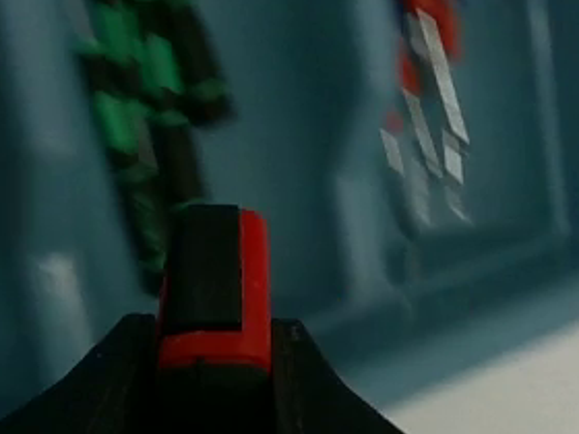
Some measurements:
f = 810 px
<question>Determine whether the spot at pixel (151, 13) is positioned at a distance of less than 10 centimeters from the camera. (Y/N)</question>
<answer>N</answer>
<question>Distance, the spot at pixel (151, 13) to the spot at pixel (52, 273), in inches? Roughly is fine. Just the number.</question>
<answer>4</answer>
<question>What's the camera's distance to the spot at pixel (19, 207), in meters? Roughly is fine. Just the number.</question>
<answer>0.24</answer>
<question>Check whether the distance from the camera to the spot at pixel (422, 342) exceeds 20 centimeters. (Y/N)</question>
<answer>Y</answer>
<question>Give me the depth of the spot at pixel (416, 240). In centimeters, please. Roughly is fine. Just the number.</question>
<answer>38</answer>
